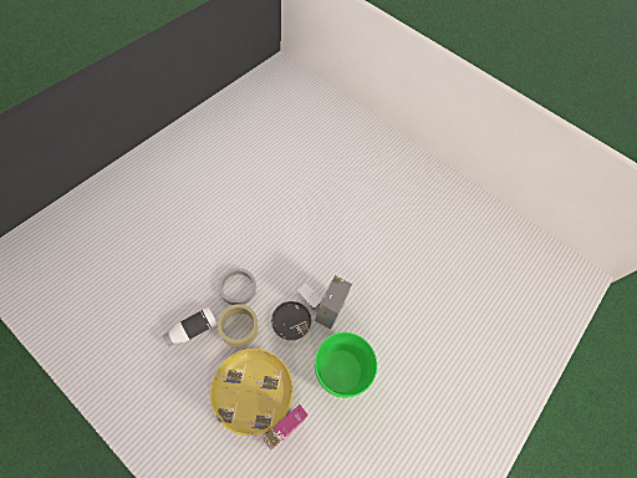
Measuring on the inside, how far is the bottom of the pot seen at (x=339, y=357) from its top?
Approx. 93 mm
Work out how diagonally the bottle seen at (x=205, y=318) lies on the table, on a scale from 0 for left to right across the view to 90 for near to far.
Approx. 32 degrees
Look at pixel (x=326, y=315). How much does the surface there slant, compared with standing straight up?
Approx. 0 degrees
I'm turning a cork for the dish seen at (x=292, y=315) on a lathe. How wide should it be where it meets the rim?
Approx. 94 mm
